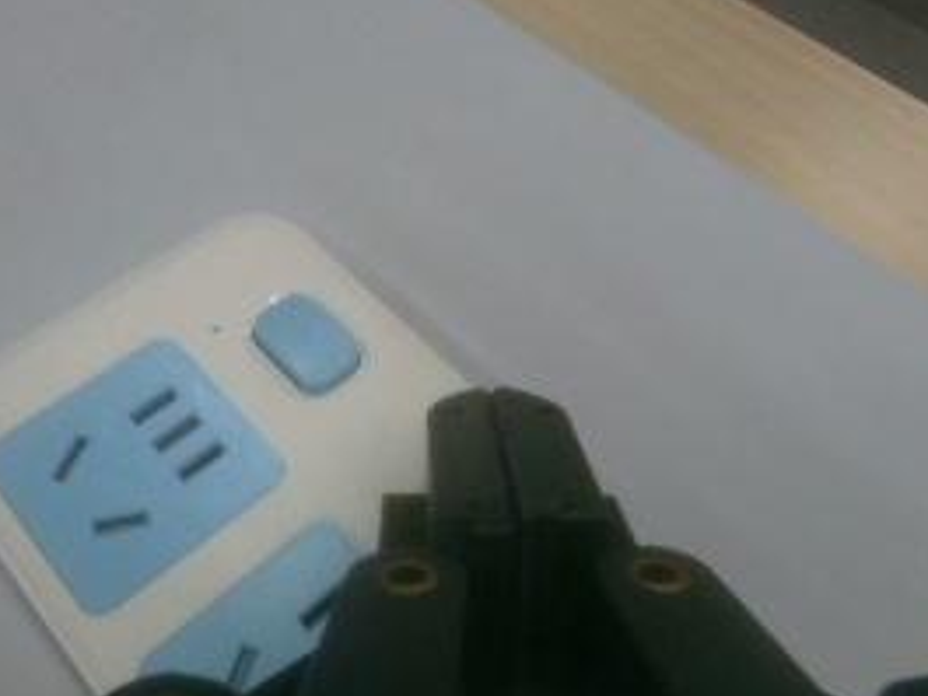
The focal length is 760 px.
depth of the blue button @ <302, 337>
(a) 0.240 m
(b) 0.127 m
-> (b)
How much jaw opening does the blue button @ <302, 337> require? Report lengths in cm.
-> 1.2 cm.
